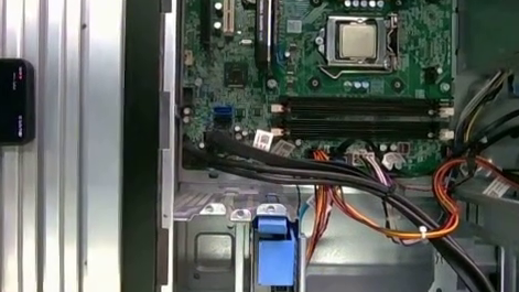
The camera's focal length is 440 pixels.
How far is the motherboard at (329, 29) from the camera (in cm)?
40.1
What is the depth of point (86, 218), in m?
0.411
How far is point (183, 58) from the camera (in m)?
0.392
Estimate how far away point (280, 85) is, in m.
0.392
